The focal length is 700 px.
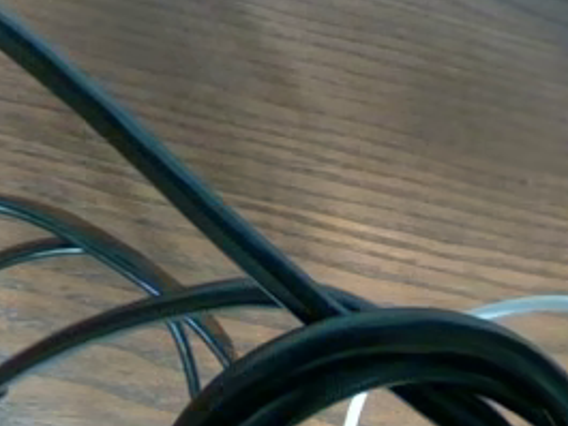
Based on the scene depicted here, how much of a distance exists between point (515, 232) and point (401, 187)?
56 millimetres

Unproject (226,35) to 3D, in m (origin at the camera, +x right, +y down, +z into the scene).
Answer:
(-0.023, -0.068, 0.271)

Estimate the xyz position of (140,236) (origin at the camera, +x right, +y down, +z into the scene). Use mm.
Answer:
(-52, 8, 245)

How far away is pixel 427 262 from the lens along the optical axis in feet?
0.964

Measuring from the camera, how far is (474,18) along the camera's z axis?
32.2 cm

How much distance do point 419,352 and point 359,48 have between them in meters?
0.232

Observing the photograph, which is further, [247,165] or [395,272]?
[395,272]

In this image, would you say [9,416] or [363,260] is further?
[363,260]

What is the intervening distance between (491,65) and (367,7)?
0.062 m

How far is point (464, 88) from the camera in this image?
0.314m

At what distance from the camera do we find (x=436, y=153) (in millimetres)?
303

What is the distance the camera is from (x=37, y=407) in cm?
22.1

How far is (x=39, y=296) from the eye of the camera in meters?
0.227

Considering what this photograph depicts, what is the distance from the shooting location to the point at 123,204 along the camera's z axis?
24.4 cm

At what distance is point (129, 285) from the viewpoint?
0.789 feet

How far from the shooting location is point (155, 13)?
0.260 meters

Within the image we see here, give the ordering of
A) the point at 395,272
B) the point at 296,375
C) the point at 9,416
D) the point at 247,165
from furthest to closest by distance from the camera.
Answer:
the point at 395,272 → the point at 247,165 → the point at 9,416 → the point at 296,375

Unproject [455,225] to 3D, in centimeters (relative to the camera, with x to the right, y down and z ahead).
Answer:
(6.8, 0.6, 30.2)

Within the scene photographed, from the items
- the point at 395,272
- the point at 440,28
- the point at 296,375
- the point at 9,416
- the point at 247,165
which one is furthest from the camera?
the point at 440,28

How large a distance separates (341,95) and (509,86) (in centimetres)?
8.2

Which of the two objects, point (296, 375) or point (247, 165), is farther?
point (247, 165)

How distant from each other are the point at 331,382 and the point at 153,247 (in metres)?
0.179

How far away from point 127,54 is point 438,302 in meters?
0.156
